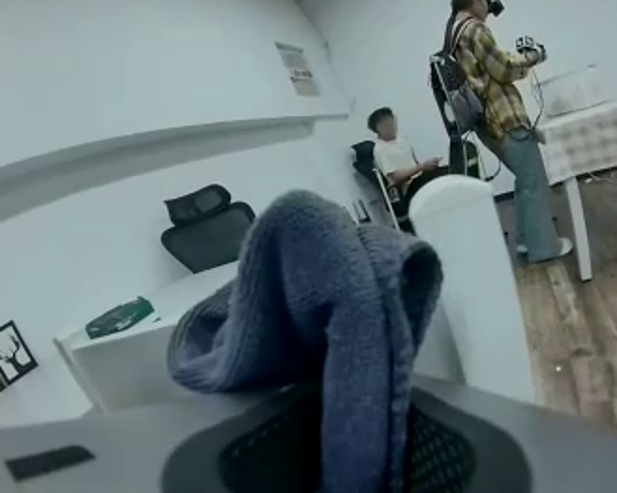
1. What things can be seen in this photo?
Blue cloth, two people, chairs, white desk, table, framed picture
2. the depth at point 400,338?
64 mm
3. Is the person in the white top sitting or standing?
The person in the white top is sitting.
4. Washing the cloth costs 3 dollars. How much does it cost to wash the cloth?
3 dollars
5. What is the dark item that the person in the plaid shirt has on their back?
It is a backpack.
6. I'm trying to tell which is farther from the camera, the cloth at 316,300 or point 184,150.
Point 184,150
